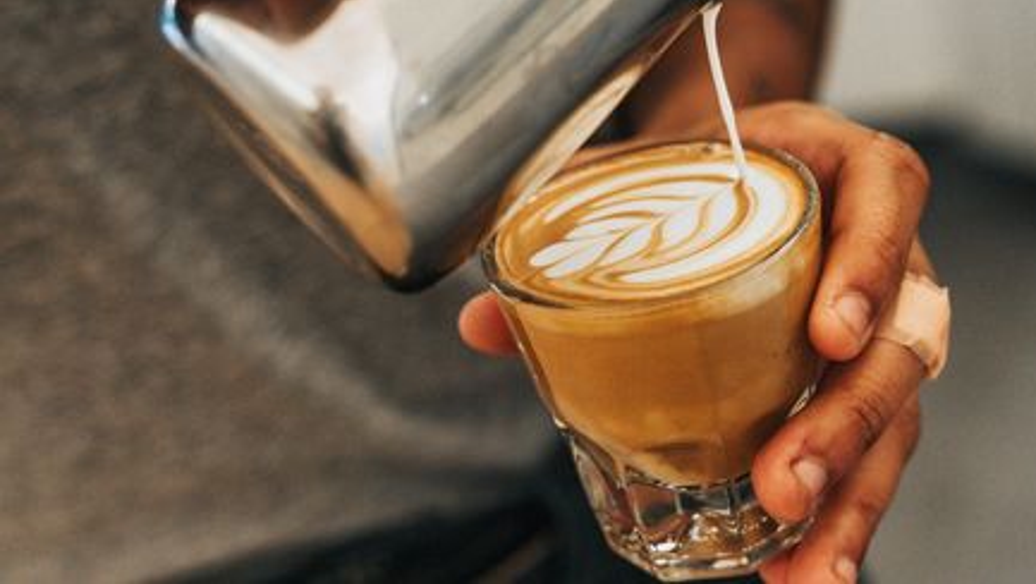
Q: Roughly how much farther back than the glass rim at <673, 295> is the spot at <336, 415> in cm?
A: Approx. 14 centimeters.
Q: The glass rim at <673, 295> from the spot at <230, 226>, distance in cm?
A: Approx. 17 centimeters.
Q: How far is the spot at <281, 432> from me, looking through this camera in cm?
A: Approx. 63 centimeters.
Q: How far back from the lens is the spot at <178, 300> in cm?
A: Approx. 61 centimeters.
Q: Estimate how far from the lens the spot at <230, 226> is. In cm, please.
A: Approx. 61 centimeters.
